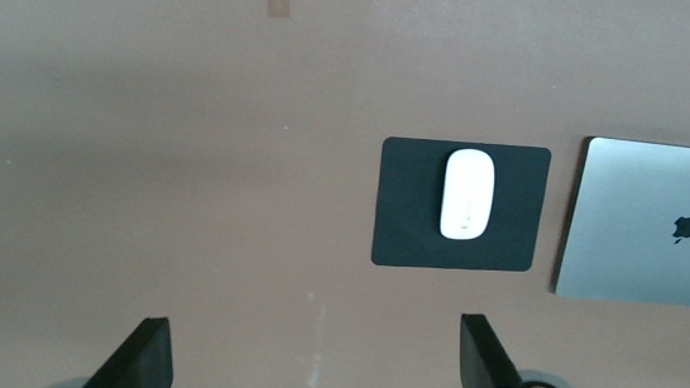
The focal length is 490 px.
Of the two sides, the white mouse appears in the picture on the right.
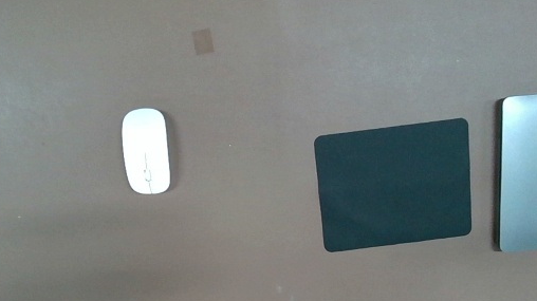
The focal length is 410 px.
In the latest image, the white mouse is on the left.
